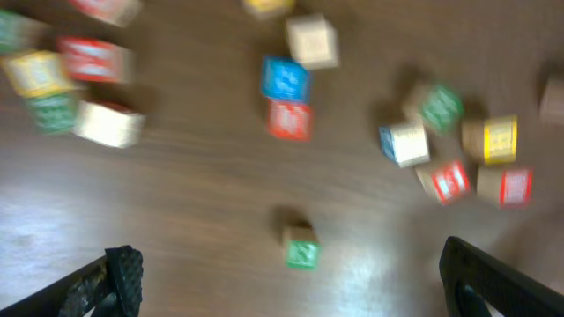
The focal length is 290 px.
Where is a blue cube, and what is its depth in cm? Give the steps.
Position in the image: (286, 79)
Endpoints: (262, 76), (309, 83)
Size in the image = sqrt((309 - 262)**2 + (83 - 76)**2) = 48 px
True size ~ 3.9 cm
Depth = focal length * true size / size in the image = 290 * 3.9 / 48 = 23.6 cm
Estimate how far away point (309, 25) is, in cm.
22.7
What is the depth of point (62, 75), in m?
0.230
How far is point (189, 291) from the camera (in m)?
0.315
